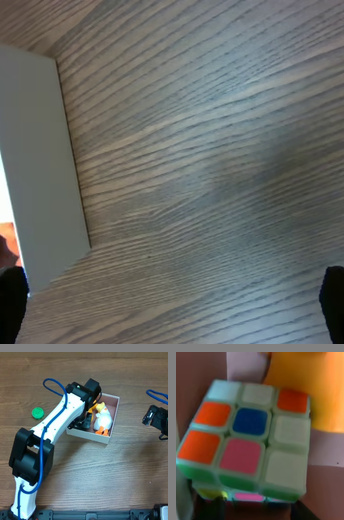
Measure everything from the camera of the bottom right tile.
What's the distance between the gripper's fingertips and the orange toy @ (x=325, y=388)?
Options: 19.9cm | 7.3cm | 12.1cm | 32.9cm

7.3cm

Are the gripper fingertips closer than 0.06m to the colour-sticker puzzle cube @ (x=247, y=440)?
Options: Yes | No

Yes

